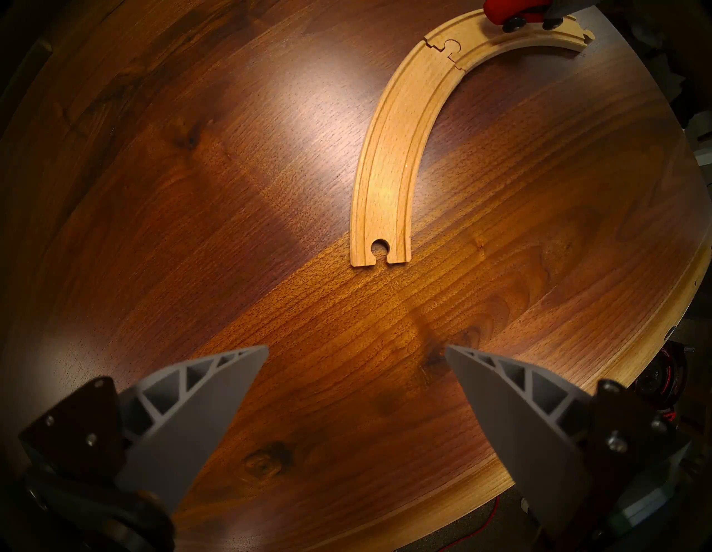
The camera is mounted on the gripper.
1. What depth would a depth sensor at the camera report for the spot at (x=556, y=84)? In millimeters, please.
about 179 mm
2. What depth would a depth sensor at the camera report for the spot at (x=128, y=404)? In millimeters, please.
about 58 mm
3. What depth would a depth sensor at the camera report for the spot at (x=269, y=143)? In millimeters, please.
about 183 mm
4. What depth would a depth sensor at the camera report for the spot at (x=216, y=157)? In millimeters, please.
about 184 mm
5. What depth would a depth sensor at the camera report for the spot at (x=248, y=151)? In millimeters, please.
about 184 mm
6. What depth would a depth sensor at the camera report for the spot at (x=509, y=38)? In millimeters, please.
about 166 mm
